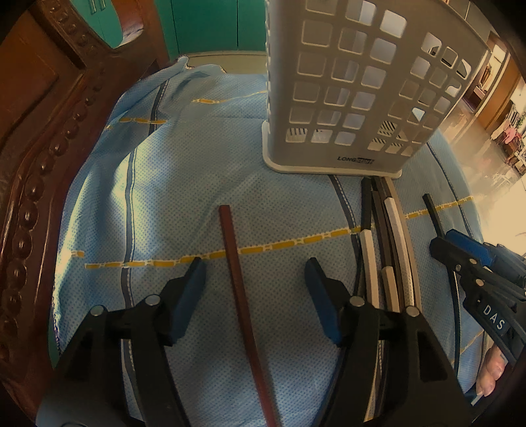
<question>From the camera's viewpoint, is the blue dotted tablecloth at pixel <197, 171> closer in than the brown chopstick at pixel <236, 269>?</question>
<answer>no</answer>
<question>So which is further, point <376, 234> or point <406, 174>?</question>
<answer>Point <406, 174>, it's more distant.</answer>
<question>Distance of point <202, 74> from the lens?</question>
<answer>Point <202, 74> sits about 0.206 meters away.</answer>
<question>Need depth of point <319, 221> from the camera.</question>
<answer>Estimated at 0.137 meters.</answer>
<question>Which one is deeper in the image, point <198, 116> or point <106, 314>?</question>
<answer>Point <198, 116>, it's more distant.</answer>
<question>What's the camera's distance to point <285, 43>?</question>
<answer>It's roughly 0.067 meters from the lens.</answer>
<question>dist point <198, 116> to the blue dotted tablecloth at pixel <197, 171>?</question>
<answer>0.064 meters</answer>
